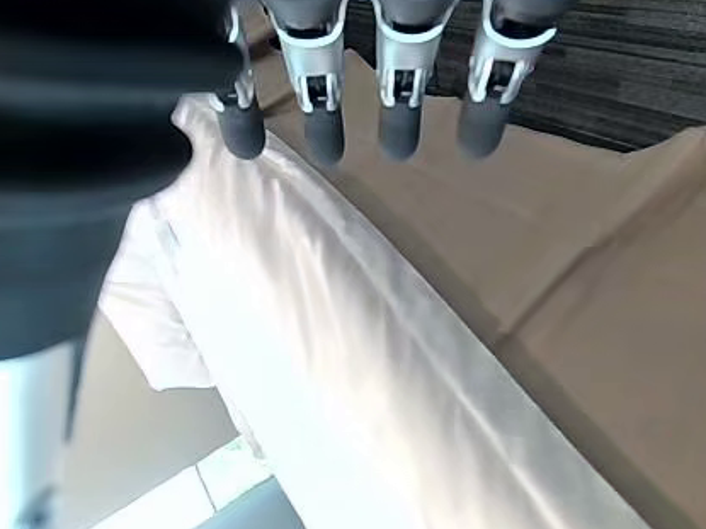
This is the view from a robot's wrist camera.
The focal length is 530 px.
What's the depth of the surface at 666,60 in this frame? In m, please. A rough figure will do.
Around 0.72 meters
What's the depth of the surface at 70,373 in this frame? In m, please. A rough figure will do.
Around 0.08 meters
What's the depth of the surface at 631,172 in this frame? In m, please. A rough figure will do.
Around 0.45 meters
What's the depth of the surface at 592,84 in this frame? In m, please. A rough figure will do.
Around 0.83 meters
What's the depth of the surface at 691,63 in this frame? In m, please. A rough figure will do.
Around 0.69 meters
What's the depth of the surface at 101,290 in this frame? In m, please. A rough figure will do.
Around 0.07 meters
